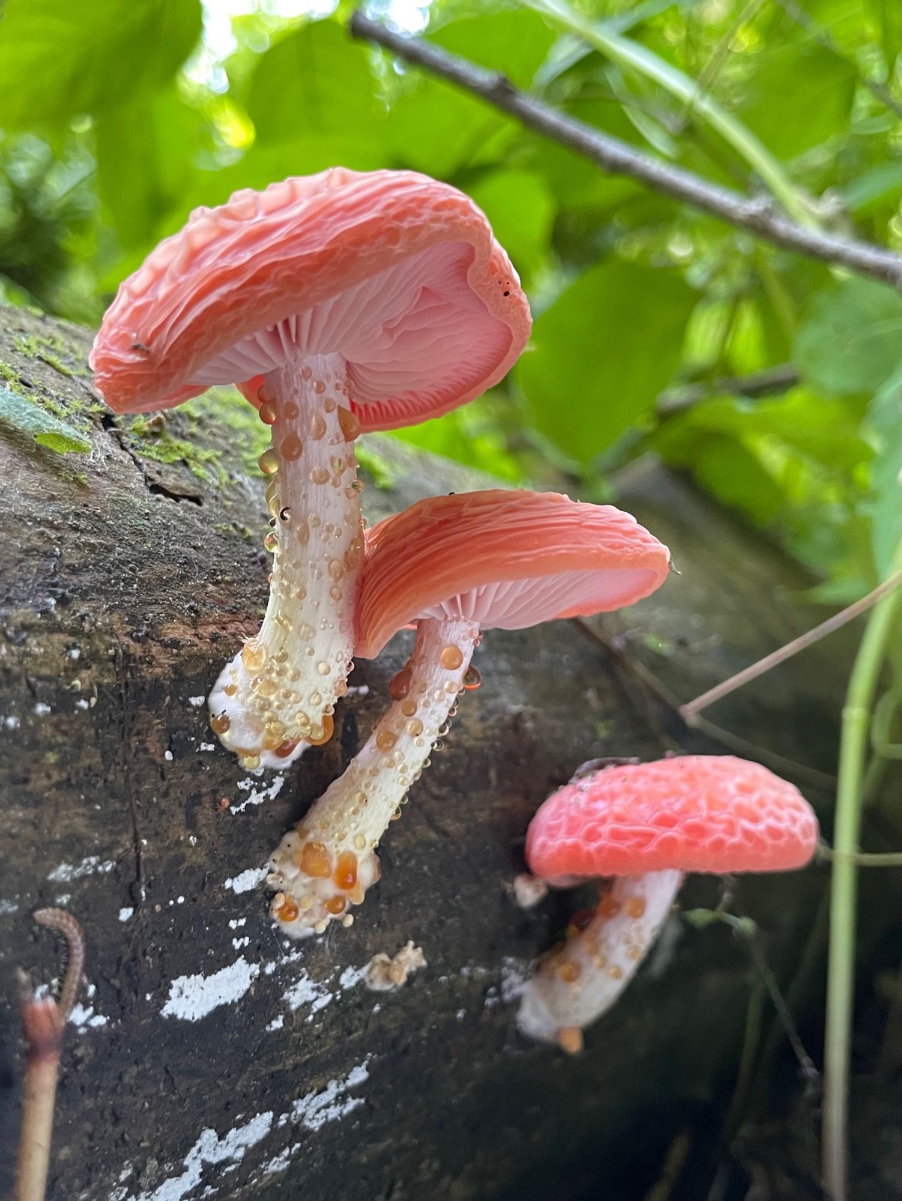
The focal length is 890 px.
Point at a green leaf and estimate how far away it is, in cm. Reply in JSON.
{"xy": [605, 353], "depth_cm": 20.3}
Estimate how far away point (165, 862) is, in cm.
9.2
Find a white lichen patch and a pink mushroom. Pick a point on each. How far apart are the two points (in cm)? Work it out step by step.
White lichen patch: pixel (209, 991), depth ≈ 9.4 cm
Pink mushroom: pixel (317, 378), depth ≈ 9.3 cm
Gap across the image ≈ 6.6 cm
Depth gap = 9.4 - 9.3 = 0.1 cm
Straight-line distance = sqrt(gap across the image^2 + depth gap^2) = sqrt(6.6^2 + 0.1^2) = 6.6 cm
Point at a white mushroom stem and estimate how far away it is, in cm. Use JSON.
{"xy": [302, 570], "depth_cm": 9.3}
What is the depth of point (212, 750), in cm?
9.6
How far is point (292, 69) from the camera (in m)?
0.175
